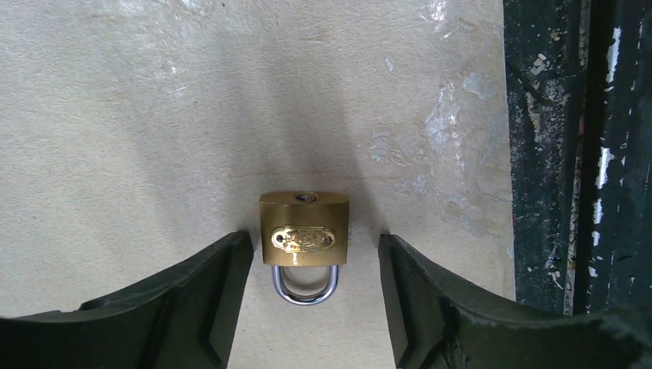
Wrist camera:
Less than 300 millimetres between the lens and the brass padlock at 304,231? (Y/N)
Y
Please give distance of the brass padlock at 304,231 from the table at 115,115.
Roughly 86 millimetres in a straight line.
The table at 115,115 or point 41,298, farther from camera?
It would be point 41,298.
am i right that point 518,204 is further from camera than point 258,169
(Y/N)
Y
